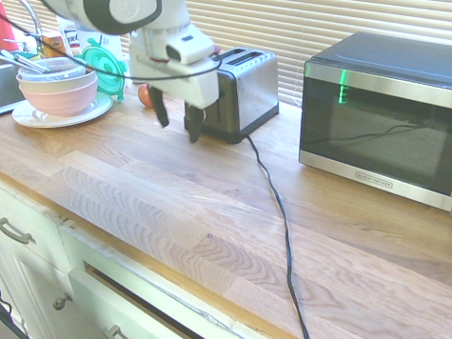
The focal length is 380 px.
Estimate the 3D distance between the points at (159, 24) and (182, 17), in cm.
3.7
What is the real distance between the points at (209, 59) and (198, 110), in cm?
10.2
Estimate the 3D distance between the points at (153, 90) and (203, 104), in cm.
14.4
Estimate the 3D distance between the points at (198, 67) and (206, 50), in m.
0.029
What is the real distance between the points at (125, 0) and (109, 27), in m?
0.040
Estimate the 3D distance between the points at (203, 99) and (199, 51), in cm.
7.6
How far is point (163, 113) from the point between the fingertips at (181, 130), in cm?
4.9
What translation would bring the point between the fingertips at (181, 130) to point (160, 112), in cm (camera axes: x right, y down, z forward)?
-3.9, -3.5, -0.4
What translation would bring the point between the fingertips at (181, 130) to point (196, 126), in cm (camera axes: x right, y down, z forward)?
3.9, -0.7, -5.0
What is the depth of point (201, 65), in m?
0.586
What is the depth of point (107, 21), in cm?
48.7
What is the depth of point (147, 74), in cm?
68.0
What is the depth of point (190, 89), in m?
0.616
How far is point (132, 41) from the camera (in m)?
0.661
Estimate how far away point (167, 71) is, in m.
0.637
